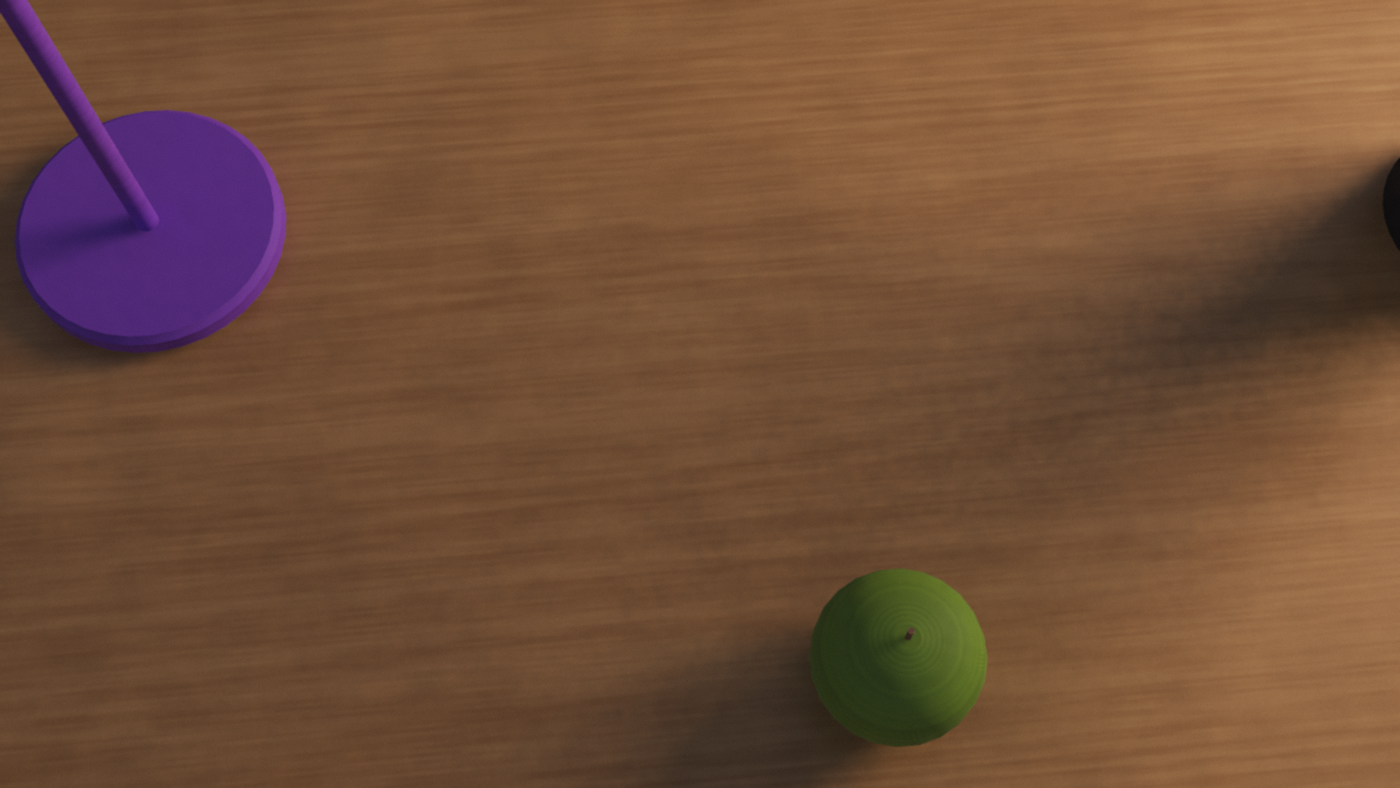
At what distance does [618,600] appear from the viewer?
2.317ft

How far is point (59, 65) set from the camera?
2.083 ft

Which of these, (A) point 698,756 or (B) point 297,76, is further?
(B) point 297,76

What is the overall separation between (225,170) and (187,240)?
0.125 feet

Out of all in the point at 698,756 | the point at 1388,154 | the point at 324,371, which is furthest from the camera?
the point at 1388,154

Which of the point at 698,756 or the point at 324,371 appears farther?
the point at 324,371

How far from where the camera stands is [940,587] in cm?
65.5

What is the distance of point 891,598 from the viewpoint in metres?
0.645

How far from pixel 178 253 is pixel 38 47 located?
145 millimetres

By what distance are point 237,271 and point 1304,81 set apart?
507 millimetres

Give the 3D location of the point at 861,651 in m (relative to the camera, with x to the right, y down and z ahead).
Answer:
(0.061, 0.098, 0.638)

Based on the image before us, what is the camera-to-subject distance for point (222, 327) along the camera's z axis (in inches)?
29.42

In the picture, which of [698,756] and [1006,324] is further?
[1006,324]

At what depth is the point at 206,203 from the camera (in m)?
0.758

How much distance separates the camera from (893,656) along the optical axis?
63.4 centimetres

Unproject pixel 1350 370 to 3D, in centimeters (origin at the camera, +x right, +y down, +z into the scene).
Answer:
(29.0, -1.0, 75.0)

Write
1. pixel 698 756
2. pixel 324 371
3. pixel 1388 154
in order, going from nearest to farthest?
pixel 698 756 < pixel 324 371 < pixel 1388 154

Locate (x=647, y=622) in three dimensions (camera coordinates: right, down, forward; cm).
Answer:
(-2.2, 9.5, 70.3)

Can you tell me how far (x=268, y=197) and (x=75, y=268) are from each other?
8.9 centimetres

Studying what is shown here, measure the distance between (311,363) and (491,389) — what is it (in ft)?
0.266

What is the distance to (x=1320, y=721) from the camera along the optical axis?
691mm

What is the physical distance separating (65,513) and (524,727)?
21.9 cm

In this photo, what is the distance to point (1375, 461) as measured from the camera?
73.4cm
